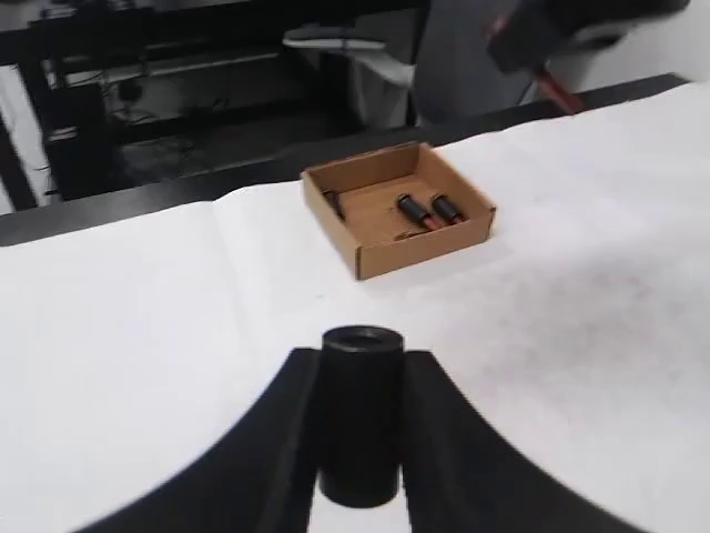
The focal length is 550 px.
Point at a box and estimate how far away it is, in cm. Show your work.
Position in the image: (427, 253)
Endpoints: (323, 228), (469, 182)
Size in the image = sqrt((469 - 323)^2 + (228 - 182)^2) = 153 px
Real size: about 16.4 cm
Depth = focal length * real size / size in the image = 550 * 16.4 / 153 = 59.0 cm
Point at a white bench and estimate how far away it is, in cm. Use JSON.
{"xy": [577, 334], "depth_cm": 46.8}
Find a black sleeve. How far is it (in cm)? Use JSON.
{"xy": [361, 426], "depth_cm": 10.7}
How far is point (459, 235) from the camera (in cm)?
54.3
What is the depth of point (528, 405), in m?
0.41
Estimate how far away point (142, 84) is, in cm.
261.3
